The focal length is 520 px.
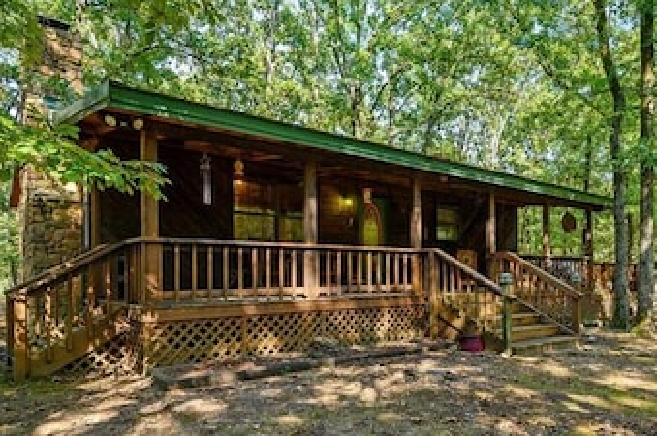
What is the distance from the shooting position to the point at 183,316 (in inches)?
313

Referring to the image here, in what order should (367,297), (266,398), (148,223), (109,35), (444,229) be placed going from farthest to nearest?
1. (109,35)
2. (444,229)
3. (367,297)
4. (148,223)
5. (266,398)

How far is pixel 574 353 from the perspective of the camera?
30.9ft

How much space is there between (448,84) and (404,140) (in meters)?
3.61

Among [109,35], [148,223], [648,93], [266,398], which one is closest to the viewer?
[266,398]

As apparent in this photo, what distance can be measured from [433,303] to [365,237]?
327cm

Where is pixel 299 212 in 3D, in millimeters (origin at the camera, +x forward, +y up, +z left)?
(12454, 76, 585)

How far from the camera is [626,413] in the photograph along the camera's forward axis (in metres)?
5.49

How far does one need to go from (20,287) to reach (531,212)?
34.2 metres

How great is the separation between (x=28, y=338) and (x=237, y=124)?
428cm

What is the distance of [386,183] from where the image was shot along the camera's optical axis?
13278mm

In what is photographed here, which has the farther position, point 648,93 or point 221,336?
point 648,93

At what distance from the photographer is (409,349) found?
9.01 metres

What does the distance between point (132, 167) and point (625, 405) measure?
19.9 ft

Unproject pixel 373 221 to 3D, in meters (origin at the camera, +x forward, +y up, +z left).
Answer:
(13.69, -0.15, -1.24)

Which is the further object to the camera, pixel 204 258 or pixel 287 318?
pixel 204 258

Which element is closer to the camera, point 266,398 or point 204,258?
point 266,398

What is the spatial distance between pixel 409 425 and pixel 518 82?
25614 millimetres

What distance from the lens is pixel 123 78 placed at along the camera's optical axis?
16.8 meters

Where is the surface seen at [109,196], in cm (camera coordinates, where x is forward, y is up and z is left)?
(1027, 31, 387)

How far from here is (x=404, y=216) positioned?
14290 millimetres

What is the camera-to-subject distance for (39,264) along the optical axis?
11323 millimetres

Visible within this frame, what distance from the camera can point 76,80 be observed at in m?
12.4
